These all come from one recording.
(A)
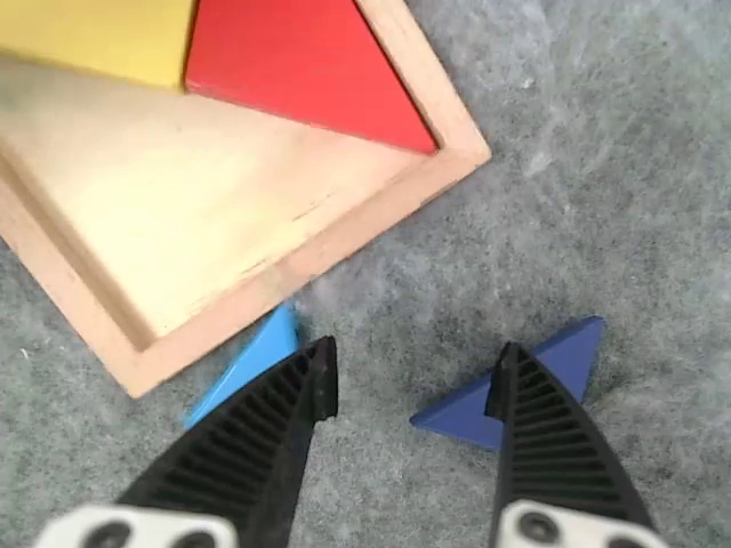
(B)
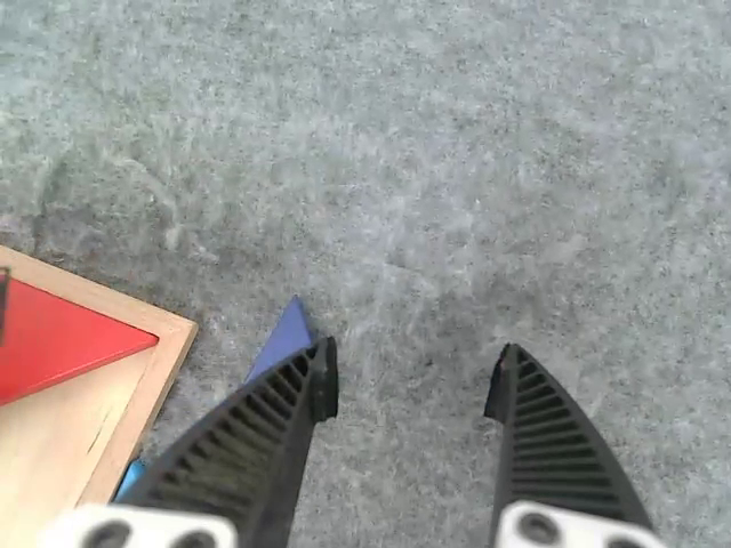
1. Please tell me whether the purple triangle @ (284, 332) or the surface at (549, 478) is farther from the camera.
The purple triangle @ (284, 332)
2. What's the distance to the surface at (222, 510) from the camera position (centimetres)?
7.8 centimetres
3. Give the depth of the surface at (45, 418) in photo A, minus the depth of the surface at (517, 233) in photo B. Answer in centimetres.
-9.1 centimetres
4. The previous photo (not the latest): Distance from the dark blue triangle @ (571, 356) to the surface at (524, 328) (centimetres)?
1.6 centimetres
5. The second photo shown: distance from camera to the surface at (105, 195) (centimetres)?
22.0 centimetres
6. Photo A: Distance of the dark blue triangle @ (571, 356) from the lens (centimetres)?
15.8 centimetres
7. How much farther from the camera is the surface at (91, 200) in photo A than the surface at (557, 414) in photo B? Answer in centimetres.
4.1 centimetres
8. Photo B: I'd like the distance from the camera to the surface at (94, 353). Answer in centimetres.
19.4 centimetres
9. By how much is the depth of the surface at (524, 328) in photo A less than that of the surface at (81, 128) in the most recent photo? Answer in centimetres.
6.3 centimetres
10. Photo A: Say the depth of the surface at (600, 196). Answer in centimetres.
16.0 centimetres
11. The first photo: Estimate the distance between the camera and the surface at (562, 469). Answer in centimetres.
8.8 centimetres
